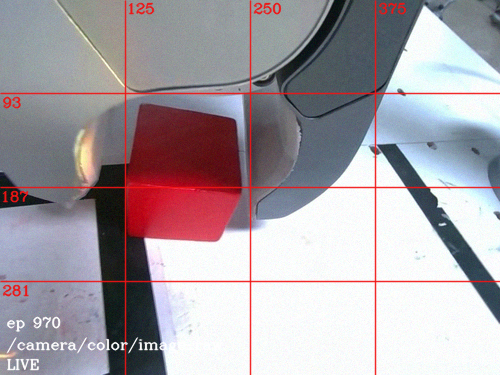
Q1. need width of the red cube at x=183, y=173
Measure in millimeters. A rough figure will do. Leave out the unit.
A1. 40

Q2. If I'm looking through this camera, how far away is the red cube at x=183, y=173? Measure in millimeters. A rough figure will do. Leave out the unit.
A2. 110

